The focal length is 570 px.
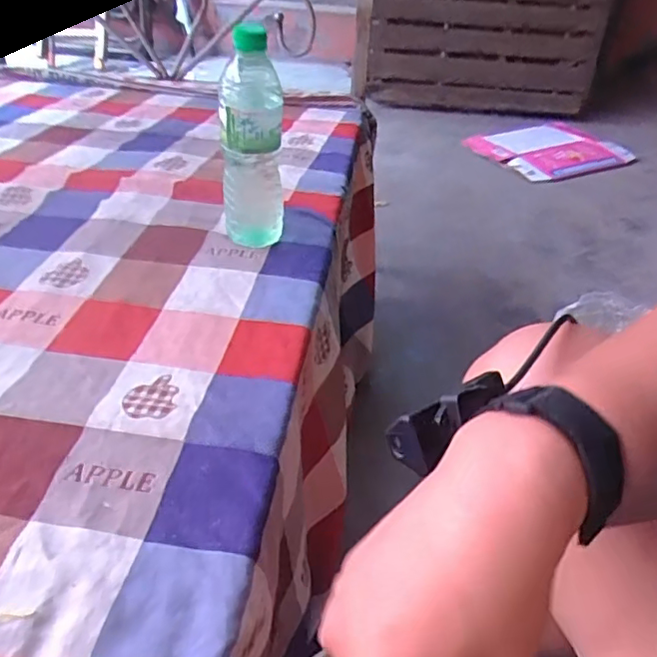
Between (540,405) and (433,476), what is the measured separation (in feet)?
0.183

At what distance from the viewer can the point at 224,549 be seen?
0.345 m

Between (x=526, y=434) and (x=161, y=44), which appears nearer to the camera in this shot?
(x=526, y=434)

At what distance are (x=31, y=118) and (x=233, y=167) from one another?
0.533 m

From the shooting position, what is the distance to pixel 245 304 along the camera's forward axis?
0.547 metres

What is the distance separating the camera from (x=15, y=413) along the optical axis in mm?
421

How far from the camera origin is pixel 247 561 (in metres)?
0.339

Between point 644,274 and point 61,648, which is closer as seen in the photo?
point 61,648

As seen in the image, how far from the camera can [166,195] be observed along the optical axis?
71.0cm

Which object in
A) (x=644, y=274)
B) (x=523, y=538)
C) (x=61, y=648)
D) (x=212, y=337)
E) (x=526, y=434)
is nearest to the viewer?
(x=523, y=538)

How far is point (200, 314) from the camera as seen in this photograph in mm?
531

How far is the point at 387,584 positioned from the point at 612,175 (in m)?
2.037

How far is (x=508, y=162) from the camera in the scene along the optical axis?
1.960 meters

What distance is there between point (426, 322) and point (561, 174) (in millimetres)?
1034

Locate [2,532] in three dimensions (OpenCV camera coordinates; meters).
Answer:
(-0.199, 0.125, 0.348)

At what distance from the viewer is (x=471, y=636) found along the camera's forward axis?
0.198 m

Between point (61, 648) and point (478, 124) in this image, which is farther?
point (478, 124)

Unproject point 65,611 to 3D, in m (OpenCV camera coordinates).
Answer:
(-0.145, 0.156, 0.312)

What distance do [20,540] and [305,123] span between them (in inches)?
31.28

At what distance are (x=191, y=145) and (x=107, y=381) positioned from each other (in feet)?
1.632

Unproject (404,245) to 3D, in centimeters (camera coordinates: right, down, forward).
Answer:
(18.8, -20.5, 139.6)

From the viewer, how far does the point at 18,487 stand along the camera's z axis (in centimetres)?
37.8

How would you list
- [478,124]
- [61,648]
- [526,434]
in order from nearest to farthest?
[526,434]
[61,648]
[478,124]
